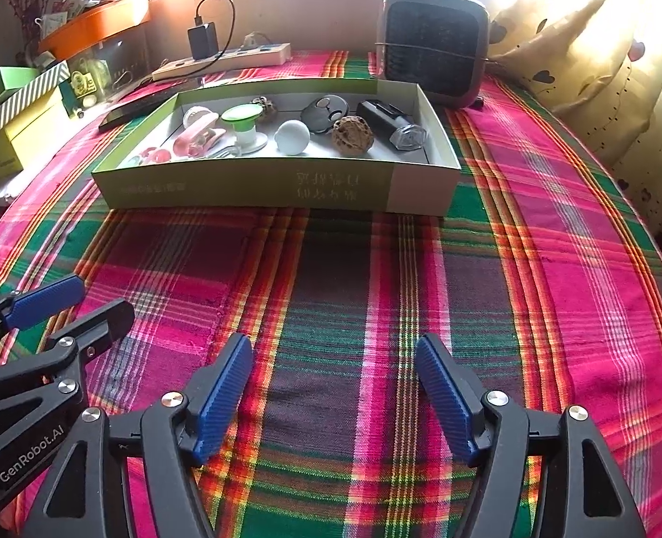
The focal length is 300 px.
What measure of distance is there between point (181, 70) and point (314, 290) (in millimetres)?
503

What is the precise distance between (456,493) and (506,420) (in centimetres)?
5.2

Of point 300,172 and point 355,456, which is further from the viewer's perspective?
point 300,172

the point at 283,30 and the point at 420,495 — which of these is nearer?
the point at 420,495

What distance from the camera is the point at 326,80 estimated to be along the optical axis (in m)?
0.233

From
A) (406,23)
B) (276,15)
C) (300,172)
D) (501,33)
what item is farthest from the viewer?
(276,15)

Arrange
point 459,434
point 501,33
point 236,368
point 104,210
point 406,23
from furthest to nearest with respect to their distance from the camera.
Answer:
point 501,33
point 406,23
point 104,210
point 236,368
point 459,434

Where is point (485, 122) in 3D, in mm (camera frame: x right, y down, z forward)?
(166, -155, 264)

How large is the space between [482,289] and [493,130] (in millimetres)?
208

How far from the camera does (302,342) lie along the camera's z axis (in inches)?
4.99

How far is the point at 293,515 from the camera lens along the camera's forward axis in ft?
0.269

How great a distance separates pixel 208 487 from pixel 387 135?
0.790 ft

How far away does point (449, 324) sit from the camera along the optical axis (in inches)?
5.11

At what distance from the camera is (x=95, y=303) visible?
0.448 feet

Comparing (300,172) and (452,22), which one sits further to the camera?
(452,22)

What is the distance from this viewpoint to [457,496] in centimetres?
8.3

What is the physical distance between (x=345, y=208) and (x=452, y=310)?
0.271 ft

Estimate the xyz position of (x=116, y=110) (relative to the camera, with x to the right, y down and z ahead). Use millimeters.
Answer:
(-318, -232, 315)

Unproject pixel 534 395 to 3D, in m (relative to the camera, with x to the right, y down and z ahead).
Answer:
(0.092, 0.058, 0.105)

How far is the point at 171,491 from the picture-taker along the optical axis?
0.042 meters

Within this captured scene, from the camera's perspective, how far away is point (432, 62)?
23.9 cm

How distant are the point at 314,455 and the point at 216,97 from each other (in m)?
0.301

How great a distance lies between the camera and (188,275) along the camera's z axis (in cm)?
14.9
